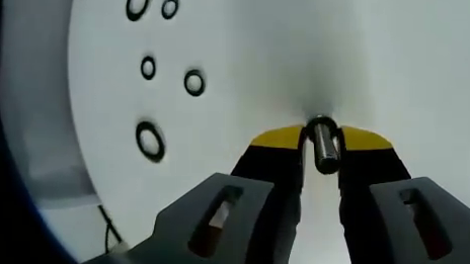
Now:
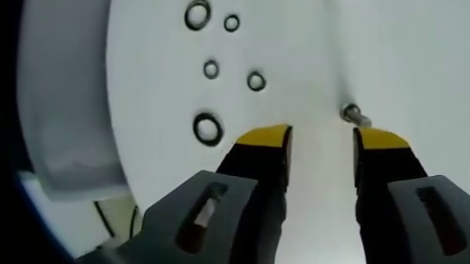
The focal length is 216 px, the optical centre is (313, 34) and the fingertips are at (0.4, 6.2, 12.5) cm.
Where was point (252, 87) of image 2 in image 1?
[190, 91]
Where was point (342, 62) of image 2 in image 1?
[306, 47]
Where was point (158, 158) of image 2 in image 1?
[113, 170]
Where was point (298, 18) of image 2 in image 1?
out of view
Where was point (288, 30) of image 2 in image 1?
[234, 11]
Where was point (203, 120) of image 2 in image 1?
[144, 131]
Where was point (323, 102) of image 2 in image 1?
[282, 103]
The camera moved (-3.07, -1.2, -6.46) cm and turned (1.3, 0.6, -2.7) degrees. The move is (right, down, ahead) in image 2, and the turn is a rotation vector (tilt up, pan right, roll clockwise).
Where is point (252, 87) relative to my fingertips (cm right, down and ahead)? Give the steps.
Same point in image 1: (190, 91)
Lens distortion: too large to triangulate
Depth ≈ 19.1 cm
Right of the camera ≈ -5.7 cm
Down from the camera ≈ 4.9 cm
From the fingertips = (right, down, depth) - fingertips = (-5.7, 4.9, 19.1) - (0.4, 6.2, 12.5) = (-6.1, -1.3, 6.6) cm
If I closed now, would that point be between the fingertips? no
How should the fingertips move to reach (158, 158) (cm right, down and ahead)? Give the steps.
Same point in image 1: (113, 170)
Lens distortion: too large to triangulate
Depth ≈ 16.6 cm
Right of the camera ≈ -17.6 cm
Down from the camera ≈ 14.0 cm
From the fingertips = (right, down, depth) - fingertips = (-17.6, 14.0, 16.6) - (0.4, 6.2, 12.5) = (-18.0, 7.8, 4.1) cm
If I closed now, would that point be between the fingertips? no
